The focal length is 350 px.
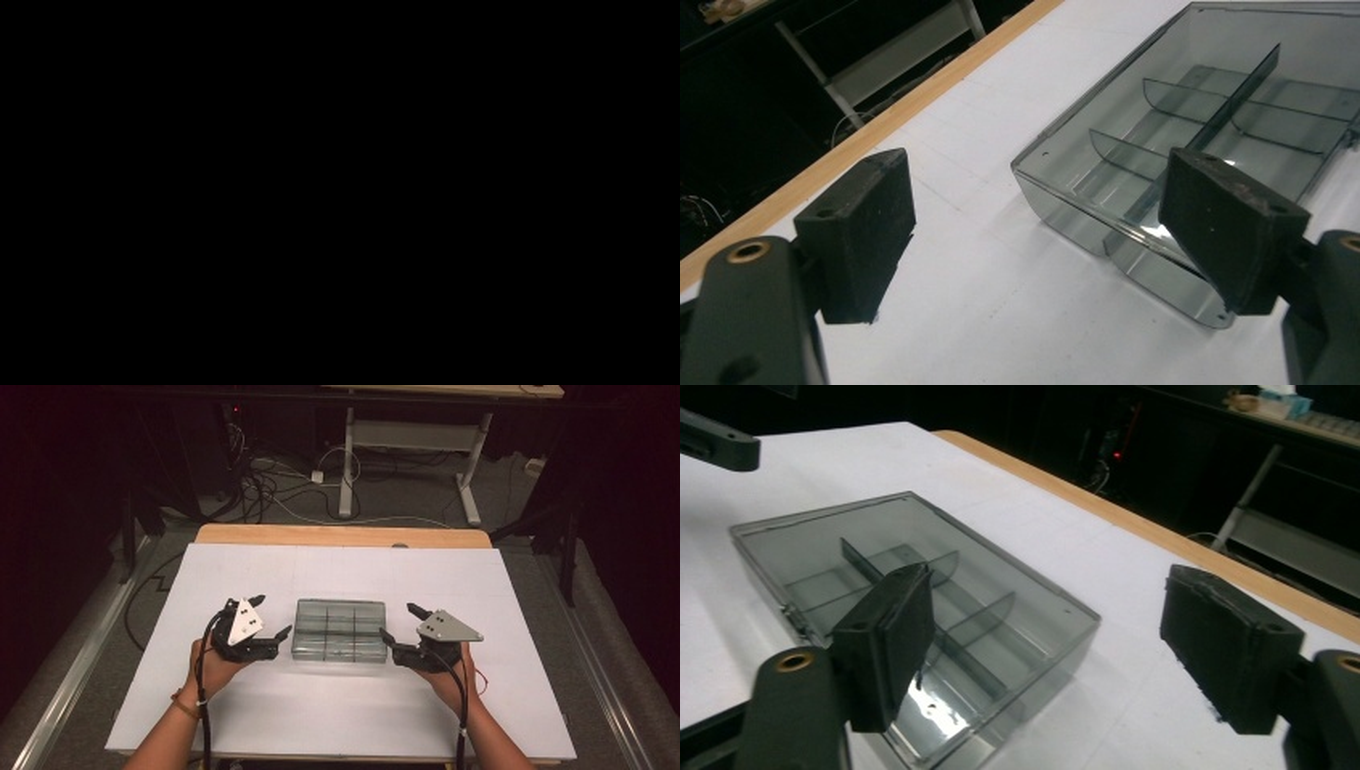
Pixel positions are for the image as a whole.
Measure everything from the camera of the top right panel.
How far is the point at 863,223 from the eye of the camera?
7.7 centimetres

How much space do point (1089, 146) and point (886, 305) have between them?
0.537 feet

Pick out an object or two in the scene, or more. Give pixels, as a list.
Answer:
- smoky clear plastic compartment box [1192,145]

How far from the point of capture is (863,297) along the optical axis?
0.078 metres

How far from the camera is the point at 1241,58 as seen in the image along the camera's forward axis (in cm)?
24.1

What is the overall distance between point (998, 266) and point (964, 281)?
22 millimetres

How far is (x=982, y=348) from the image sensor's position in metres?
0.179

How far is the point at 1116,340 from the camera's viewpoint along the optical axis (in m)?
0.161

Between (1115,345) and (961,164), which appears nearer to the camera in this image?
(1115,345)

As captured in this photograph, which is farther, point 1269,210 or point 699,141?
point 699,141

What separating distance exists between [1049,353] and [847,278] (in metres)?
0.122

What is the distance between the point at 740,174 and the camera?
1.489 m

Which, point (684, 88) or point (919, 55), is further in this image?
point (919, 55)

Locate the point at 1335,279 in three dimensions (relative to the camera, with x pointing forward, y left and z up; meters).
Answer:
(0.061, -0.055, -0.015)

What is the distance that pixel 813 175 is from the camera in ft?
1.269

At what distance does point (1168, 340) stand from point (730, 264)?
159mm

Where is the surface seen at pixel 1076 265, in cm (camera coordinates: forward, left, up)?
(19.3, -3.1, -4.0)

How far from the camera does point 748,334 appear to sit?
0.050 meters
